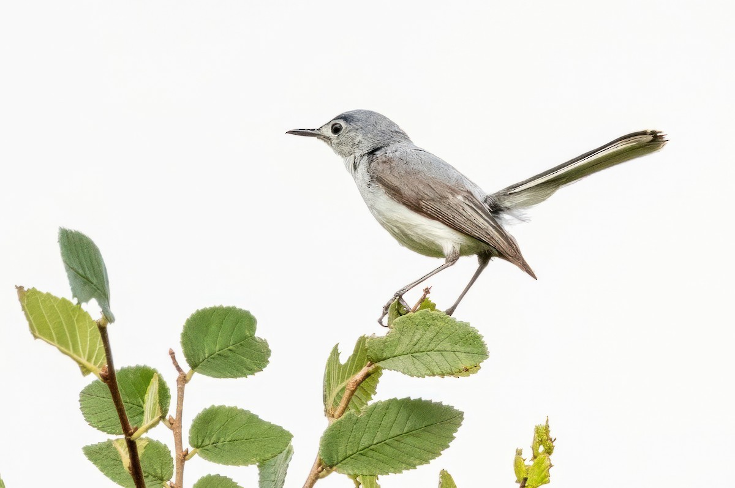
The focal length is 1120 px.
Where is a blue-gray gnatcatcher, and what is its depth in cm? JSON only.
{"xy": [448, 193], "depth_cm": 29.1}
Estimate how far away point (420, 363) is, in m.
0.186
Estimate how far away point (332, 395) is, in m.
0.195
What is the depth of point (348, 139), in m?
0.336
